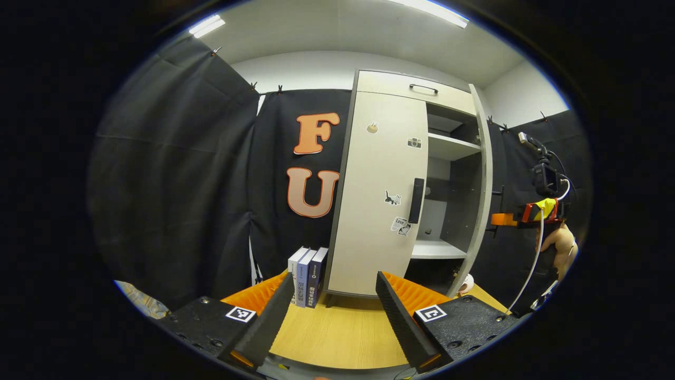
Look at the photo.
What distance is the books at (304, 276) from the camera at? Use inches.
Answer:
About 21.2 in.
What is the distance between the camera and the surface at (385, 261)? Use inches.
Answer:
About 19.4 in.
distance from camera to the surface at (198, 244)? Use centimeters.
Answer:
About 59.2 cm.
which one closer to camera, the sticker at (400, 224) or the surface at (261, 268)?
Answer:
The sticker at (400, 224).
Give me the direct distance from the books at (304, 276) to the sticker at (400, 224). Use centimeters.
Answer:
About 39.8 cm.
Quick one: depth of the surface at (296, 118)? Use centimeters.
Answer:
About 99.8 cm.
